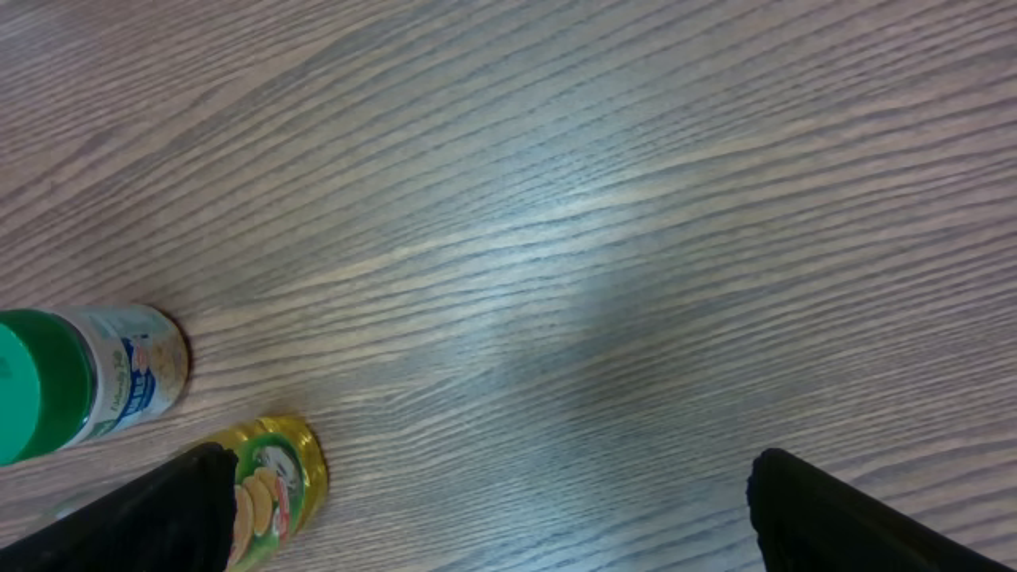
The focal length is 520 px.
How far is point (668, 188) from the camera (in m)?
0.253
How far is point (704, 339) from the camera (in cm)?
25.1
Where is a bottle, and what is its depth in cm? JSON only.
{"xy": [92, 359], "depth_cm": 22.9}
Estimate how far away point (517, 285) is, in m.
0.263
